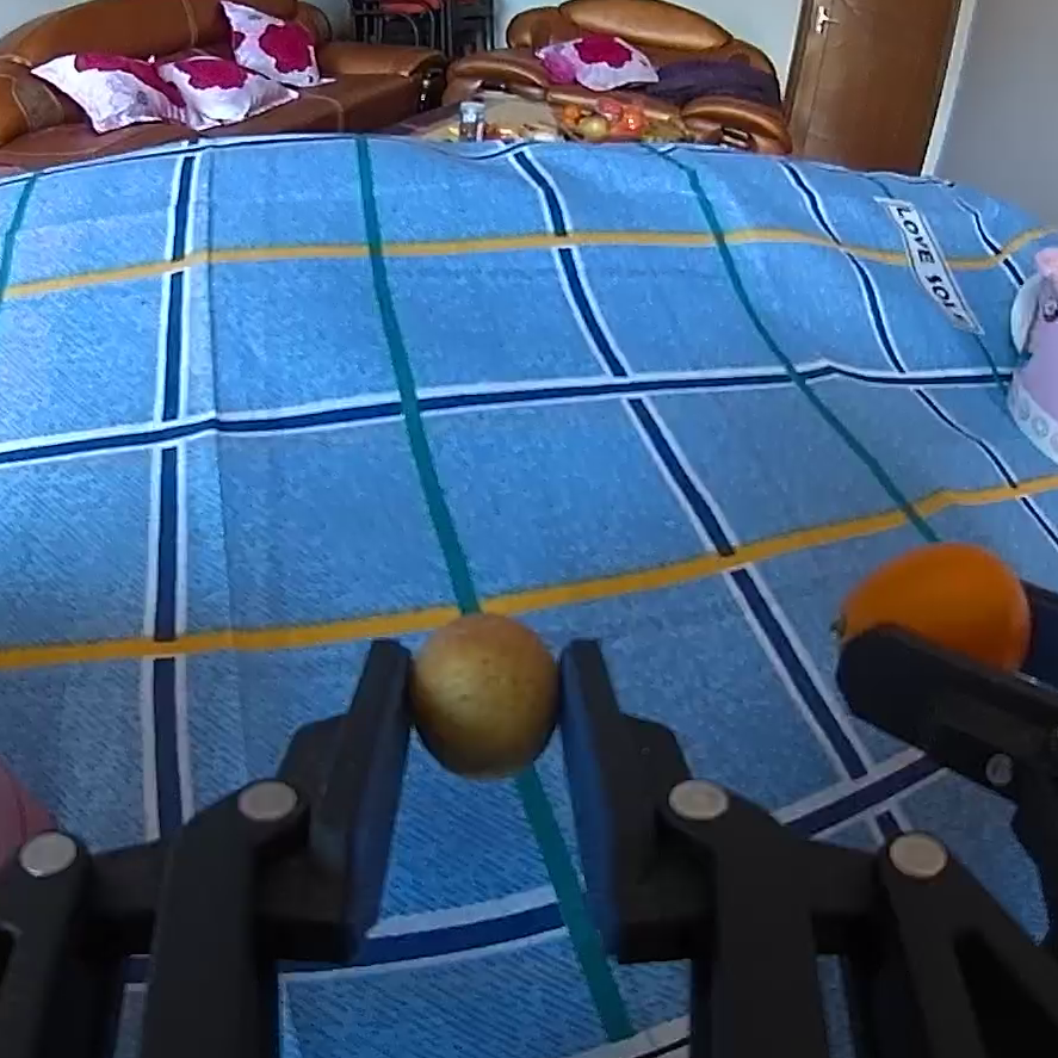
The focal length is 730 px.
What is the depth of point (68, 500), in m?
0.194
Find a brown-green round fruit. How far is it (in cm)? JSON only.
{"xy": [481, 673], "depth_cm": 10.8}
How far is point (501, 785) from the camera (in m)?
0.148
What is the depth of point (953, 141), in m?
3.136
